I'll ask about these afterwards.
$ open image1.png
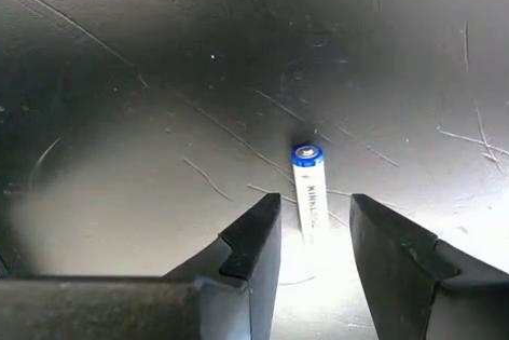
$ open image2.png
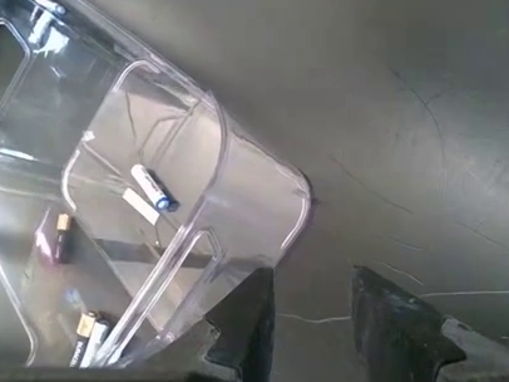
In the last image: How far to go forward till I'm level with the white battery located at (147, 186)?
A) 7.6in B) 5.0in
A

